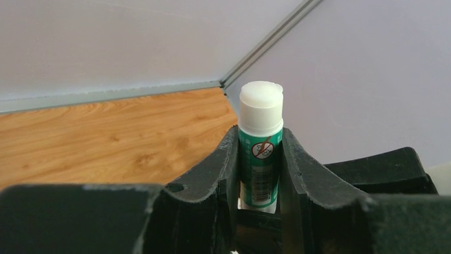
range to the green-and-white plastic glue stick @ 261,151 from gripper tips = 32 mm
